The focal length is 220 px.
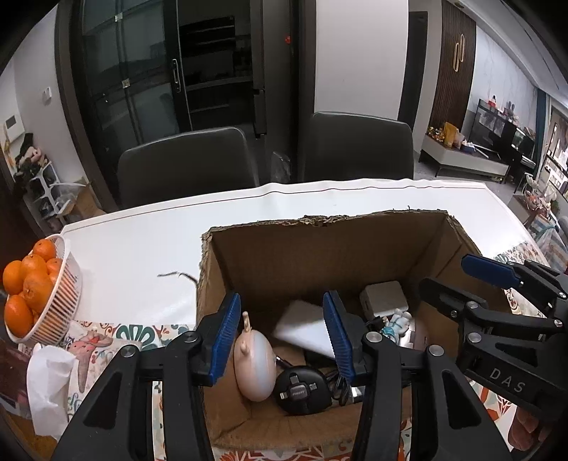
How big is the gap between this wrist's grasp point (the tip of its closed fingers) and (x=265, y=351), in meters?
0.071

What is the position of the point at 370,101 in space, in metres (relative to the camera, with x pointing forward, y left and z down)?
(1.044, -0.535, -0.845)

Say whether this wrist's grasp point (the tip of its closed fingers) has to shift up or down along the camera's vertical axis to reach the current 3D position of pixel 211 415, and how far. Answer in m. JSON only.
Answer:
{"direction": "down", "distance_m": 0.054}

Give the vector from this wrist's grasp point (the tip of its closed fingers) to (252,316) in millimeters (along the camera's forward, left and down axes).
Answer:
(121, 34, 56)

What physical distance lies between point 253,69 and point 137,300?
1.373 m

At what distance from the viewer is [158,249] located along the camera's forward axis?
34.5cm

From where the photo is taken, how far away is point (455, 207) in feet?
1.389

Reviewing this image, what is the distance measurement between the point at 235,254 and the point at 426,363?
0.153 metres

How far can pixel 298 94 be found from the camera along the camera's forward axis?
1055 mm

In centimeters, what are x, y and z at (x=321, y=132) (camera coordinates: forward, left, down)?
(57.8, -11.6, -32.0)

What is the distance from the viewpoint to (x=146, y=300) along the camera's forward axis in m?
0.277

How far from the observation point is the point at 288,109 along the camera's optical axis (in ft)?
4.042

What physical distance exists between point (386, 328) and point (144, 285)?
1.130 ft

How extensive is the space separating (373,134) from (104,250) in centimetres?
78.2

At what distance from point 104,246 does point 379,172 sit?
77.9 centimetres

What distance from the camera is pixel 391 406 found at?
4.2 cm

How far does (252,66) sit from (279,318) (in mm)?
1402

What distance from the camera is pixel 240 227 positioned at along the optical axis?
0.156m

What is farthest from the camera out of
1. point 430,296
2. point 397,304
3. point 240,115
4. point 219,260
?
point 240,115

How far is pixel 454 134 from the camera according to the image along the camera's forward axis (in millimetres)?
1631

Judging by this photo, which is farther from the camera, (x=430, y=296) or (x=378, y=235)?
(x=378, y=235)

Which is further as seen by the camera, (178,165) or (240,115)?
(240,115)

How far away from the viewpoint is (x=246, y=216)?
1.309ft

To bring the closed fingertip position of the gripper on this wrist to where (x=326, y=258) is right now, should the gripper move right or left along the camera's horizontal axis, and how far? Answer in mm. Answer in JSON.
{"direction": "right", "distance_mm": 41}

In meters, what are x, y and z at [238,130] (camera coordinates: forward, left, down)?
(0.450, 0.100, -0.255)

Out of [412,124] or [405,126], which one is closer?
[405,126]

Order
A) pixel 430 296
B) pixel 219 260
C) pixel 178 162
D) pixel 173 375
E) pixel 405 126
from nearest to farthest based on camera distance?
pixel 173 375, pixel 430 296, pixel 219 260, pixel 178 162, pixel 405 126
